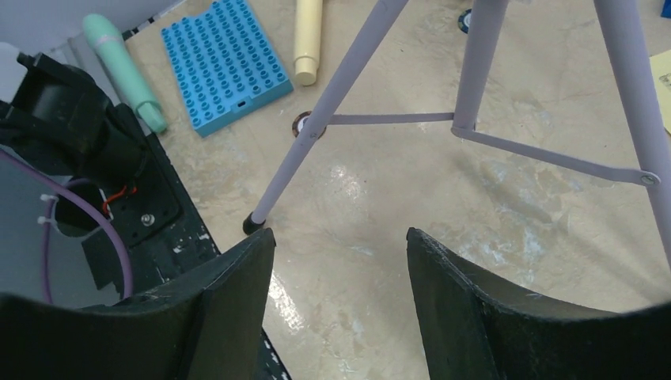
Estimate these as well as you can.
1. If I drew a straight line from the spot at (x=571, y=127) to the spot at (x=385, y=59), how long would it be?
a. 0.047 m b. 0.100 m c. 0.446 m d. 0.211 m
d.
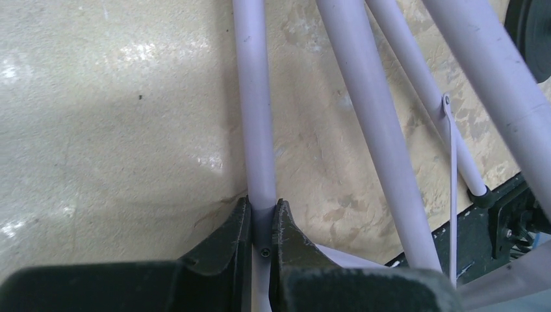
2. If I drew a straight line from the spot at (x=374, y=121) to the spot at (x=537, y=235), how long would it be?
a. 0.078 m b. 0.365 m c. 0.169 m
b.
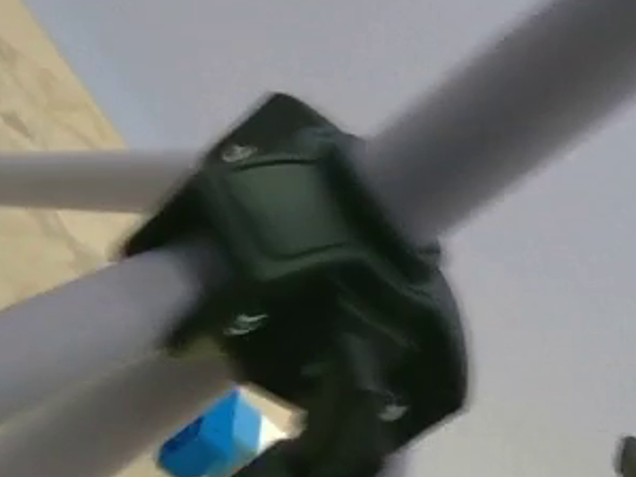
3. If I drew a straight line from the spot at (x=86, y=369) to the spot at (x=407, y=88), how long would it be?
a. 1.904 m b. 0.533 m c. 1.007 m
b.
